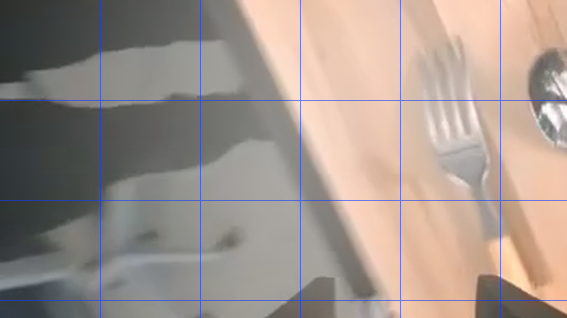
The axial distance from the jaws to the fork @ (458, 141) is 12.5cm.
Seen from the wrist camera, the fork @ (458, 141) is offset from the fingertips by 3.0cm to the right.
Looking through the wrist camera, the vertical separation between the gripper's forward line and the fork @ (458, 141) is 0.2cm up.
